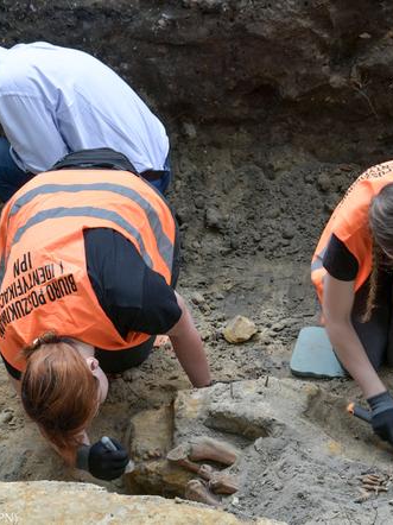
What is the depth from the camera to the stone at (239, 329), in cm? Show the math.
Edges: (224, 338), (253, 322)
Real size across the view ≈ 13.3 cm
Size in pixels = √((253 - 224)² + (338 - 322)²) = 33 px
Focal length ≈ 840 px
Depth = focal length · real size / size in pixels = 840 · 13.3 / 33 = 338.5 cm
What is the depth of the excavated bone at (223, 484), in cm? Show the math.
Edges: (208, 483), (237, 483)
Real size across the view ≈ 8.1 cm
Size in pixels = 237 - 208 = 29 px
Depth = focal length · real size / size in pixels = 840 · 8.1 / 29 = 234.6 cm
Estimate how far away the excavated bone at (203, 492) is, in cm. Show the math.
Edges: (184, 491), (220, 501)
Real size across the view ≈ 10.4 cm
Size in pixels = √((220 - 184)² + (501 - 491)²) = 37 px
Depth = focal length · real size / size in pixels = 840 · 10.4 / 37 = 236.1 cm
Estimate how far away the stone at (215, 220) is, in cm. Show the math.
Edges: (214, 207), (214, 230)
Real size across the view ≈ 10.7 cm
Size in pixels = 230 - 207 = 23 px
Depth = focal length · real size / size in pixels = 840 · 10.7 / 23 = 390.8 cm
